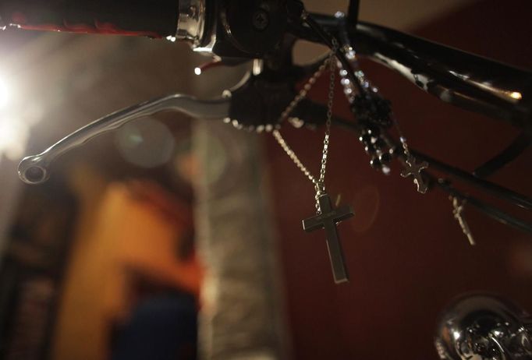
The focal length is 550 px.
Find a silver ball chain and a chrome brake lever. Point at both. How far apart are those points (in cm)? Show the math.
Silver ball chain: pixel (328, 121), depth: about 30.0 cm
Chrome brake lever: pixel (114, 122), depth: about 26.9 cm
Gap in the image plane: about 10.8 cm
Depth gap = 30.0 - 26.9 = 3.1 cm
Total distance = sqrt(gap in the image plane^2 + depth gap^2) = sqrt(10.8^2 + 3.1^2) = 11.2 cm
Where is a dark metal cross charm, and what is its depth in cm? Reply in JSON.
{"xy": [331, 234], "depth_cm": 25.9}
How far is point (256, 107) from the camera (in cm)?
29.9
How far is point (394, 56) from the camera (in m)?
0.296
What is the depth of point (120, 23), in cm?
24.9
